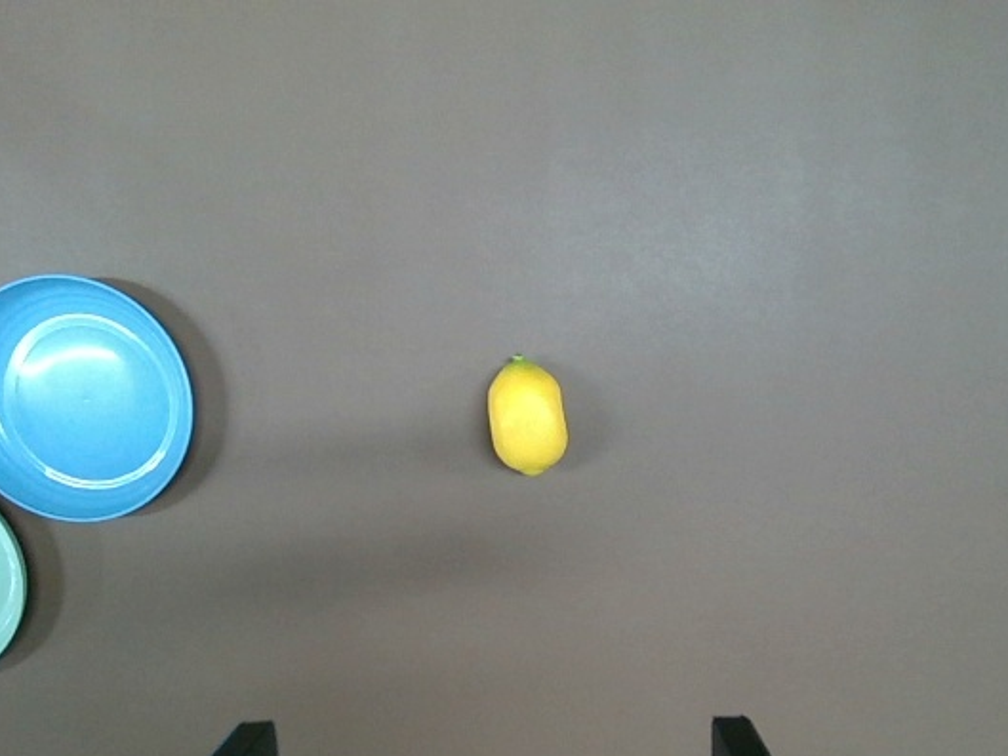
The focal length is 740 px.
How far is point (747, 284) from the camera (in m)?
0.583
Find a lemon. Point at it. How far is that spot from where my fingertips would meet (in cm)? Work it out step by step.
Where the fingertips would meet: pixel (497, 728), depth ~ 16.4 cm
Lemon: pixel (526, 417), depth ~ 54.8 cm
Forward = object depth - fingertip depth = 54.8 - 16.4 = 38.4 cm
Right of the fingertips ~ -0.3 cm
Down from the fingertips ~ -9.1 cm
Total distance = sqrt(forward**2 + right**2 + down**2) = sqrt(38.4**2 + (-0.3)**2 + (-9.1)**2) = 39.5 cm
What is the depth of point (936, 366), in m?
0.592
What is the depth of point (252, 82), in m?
0.563
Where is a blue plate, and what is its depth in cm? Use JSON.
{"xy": [71, 398], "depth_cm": 60.0}
